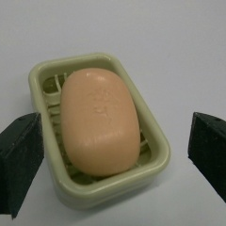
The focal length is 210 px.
How wide do my fingers need to spread to hold the soap at x=100, y=122? I need it in mm. A rough figure will do. Use a full sentence.
For the soap at x=100, y=122, the width is 54 millimetres.
Is the soap at x=100, y=122 farther from the camera than the green dish at x=56, y=76, or is it the other way around? Use a full sentence.
Ranking the soap at x=100, y=122 and the green dish at x=56, y=76 by depth, the farther comes out as the green dish.
How long is the soap at x=100, y=122? I need it in mm. A rough figure will do. Use a full sentence.
The longest visible dimension of the soap at x=100, y=122 is 83 millimetres.
